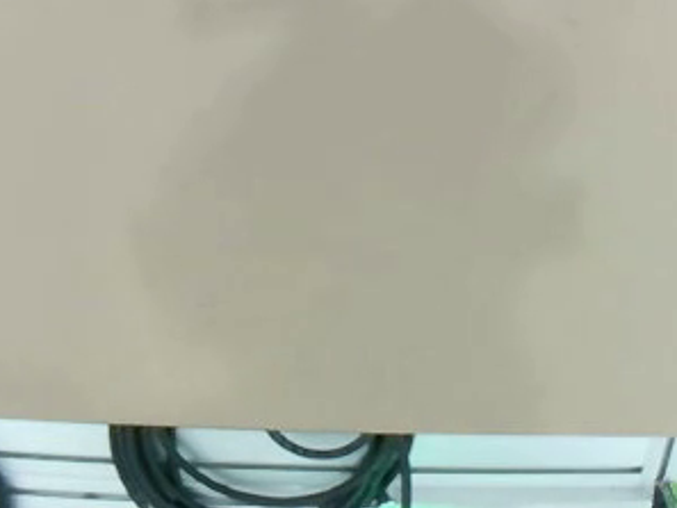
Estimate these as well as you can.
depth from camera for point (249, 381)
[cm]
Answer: Close to 31 centimetres.
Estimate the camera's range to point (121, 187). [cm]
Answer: 29 centimetres or so.
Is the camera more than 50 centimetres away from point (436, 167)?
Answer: no
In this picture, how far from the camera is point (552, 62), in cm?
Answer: The camera is 27 centimetres from point (552, 62).
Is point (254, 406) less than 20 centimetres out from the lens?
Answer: no
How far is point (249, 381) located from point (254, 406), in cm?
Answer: About 1 centimetre apart.
